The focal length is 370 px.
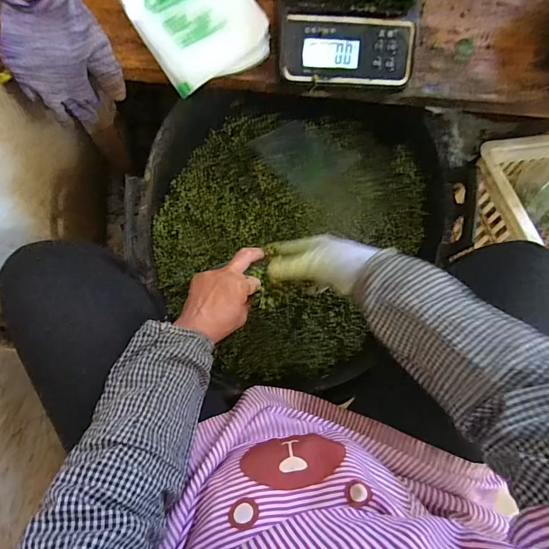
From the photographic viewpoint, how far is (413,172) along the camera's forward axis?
60.3cm

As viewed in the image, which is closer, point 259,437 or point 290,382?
point 259,437

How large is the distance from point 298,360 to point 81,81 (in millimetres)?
445

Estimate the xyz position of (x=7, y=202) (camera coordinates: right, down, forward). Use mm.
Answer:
(-324, -83, 441)

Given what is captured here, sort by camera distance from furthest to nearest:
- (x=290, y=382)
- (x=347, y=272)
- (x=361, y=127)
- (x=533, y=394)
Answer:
(x=361, y=127)
(x=290, y=382)
(x=347, y=272)
(x=533, y=394)

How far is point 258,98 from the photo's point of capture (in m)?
0.643

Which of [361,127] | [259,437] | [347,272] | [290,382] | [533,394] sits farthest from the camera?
[361,127]

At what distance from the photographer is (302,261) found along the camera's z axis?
1.443ft

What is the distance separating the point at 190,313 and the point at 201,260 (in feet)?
0.595

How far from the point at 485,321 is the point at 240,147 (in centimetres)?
46.1

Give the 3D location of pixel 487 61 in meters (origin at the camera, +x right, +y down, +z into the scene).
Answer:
(0.249, -0.244, 0.508)

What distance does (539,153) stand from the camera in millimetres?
634

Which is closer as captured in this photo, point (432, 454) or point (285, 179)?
point (432, 454)

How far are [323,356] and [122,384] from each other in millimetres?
320

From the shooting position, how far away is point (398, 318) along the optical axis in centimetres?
38.1

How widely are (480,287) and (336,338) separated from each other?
0.199 metres

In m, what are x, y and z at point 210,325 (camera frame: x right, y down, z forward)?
(-0.072, 0.060, 0.397)

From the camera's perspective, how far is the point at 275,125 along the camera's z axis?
26.07 inches

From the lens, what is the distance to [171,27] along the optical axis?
42.7 centimetres

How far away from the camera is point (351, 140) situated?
661 millimetres

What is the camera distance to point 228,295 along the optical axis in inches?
15.99

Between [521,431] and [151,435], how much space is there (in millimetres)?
287

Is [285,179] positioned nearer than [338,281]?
No
